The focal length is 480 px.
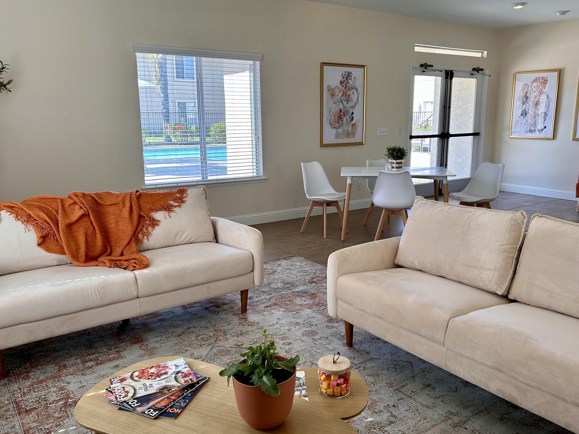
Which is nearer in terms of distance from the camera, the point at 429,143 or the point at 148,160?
the point at 148,160

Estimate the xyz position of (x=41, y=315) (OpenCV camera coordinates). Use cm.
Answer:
(-130, 52, 252)

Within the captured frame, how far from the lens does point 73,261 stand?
2974 millimetres

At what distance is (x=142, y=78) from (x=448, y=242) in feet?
12.3

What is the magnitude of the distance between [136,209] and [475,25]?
6871 millimetres

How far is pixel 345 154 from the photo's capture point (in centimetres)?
673

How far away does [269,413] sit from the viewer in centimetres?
139

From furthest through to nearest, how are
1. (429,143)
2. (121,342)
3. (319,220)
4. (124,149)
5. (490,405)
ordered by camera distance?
(429,143) → (319,220) → (124,149) → (121,342) → (490,405)

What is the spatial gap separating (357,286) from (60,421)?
5.04 feet

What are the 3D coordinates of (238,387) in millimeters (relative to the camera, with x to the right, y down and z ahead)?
(-151, 503, 1398)

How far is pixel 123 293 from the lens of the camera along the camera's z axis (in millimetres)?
2772

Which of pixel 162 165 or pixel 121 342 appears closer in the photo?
pixel 121 342

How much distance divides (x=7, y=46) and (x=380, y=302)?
13.0 feet

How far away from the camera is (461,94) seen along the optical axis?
8.17 meters

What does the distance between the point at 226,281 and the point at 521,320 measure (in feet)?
6.03

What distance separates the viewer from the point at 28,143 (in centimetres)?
448

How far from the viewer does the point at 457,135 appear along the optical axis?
27.1ft

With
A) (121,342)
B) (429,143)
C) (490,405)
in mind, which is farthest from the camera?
(429,143)

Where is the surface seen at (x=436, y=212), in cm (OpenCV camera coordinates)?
(86, -2, 276)

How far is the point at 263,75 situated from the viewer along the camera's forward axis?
5770 millimetres

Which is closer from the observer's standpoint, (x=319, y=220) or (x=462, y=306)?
(x=462, y=306)

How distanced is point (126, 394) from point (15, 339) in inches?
48.1

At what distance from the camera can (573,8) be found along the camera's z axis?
659 cm
